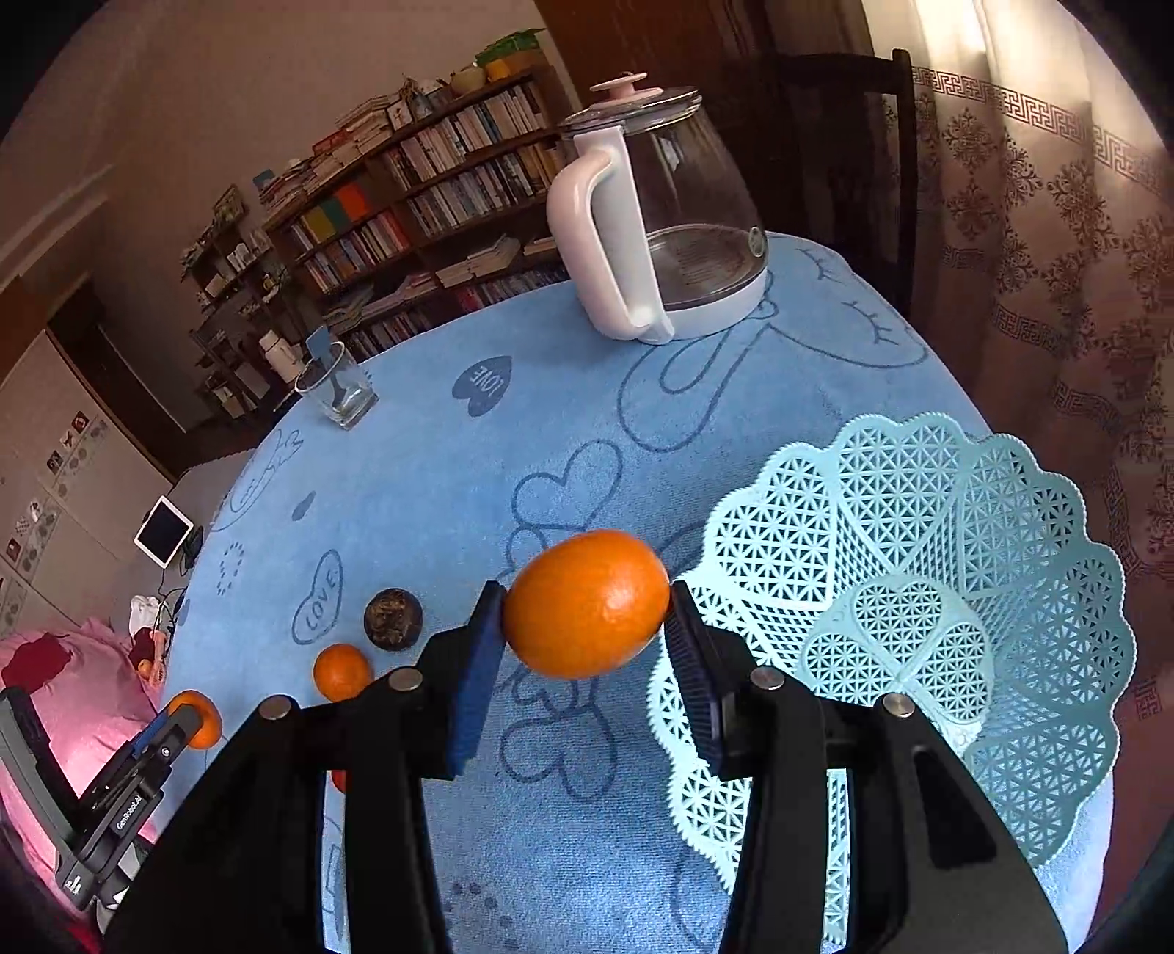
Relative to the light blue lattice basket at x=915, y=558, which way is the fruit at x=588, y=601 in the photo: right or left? Left
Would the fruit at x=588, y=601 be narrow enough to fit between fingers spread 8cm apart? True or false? True
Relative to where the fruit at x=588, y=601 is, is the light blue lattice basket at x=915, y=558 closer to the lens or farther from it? Farther
